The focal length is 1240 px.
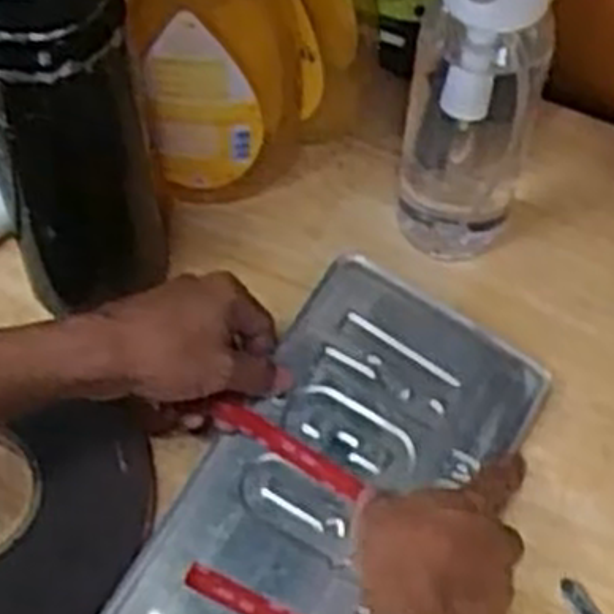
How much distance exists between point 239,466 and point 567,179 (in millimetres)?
286

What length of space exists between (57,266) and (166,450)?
11.3 cm

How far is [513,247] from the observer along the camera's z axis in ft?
2.432

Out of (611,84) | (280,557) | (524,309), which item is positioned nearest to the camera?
(280,557)

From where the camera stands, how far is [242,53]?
0.647 m

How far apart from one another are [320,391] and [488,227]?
15.4 cm

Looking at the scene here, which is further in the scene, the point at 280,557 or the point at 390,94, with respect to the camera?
the point at 390,94

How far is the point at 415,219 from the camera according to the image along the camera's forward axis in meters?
0.738

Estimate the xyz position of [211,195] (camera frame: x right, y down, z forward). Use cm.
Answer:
(-5.7, -6.6, 74.4)

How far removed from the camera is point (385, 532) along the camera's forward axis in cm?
54.0

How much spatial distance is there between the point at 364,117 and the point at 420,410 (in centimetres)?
20.7

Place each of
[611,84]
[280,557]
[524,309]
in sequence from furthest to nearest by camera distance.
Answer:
[611,84] → [524,309] → [280,557]

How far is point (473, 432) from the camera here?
25.87 inches

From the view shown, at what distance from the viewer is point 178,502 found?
2.052 feet

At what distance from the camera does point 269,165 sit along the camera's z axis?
75.4 cm

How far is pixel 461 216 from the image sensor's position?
0.728 metres

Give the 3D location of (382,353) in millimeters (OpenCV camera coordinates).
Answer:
(41, 25, 669)

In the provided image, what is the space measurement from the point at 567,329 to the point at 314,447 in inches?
6.75

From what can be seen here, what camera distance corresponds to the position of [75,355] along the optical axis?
1.815ft

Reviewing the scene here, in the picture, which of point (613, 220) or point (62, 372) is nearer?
point (62, 372)

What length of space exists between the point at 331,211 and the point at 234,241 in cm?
6.1

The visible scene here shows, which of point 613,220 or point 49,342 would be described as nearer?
point 49,342

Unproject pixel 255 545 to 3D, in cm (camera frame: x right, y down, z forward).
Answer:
(-2.6, 12.0, 62.0)
